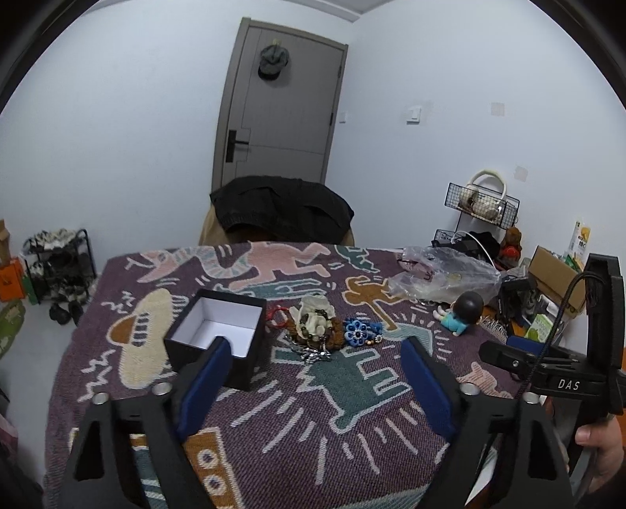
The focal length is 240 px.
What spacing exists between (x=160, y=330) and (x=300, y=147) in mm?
1718

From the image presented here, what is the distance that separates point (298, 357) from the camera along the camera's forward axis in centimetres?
31.3

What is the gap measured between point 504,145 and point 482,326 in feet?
2.43

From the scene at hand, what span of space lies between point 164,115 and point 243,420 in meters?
1.76

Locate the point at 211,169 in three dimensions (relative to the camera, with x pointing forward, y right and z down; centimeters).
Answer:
(152.8, -71.0, -60.4)

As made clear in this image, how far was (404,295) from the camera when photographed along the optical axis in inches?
18.81

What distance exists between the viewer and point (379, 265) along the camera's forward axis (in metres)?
0.65

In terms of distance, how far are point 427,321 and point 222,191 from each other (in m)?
0.70

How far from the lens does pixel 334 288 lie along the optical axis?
504mm

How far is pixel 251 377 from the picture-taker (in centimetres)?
25.7

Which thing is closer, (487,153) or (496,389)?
(496,389)

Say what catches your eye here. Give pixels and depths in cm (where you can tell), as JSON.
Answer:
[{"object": "door", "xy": [289, 128], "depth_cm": 162.9}, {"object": "open black box", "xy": [218, 333]}, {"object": "desk", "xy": [297, 424], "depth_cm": 21.6}]

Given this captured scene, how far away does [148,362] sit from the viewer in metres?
0.24

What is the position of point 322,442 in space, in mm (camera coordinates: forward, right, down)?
(196, 9, 193)

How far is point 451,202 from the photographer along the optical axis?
2.664 feet

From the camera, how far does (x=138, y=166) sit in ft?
4.13

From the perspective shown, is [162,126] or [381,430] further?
[162,126]

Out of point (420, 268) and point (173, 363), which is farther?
point (420, 268)
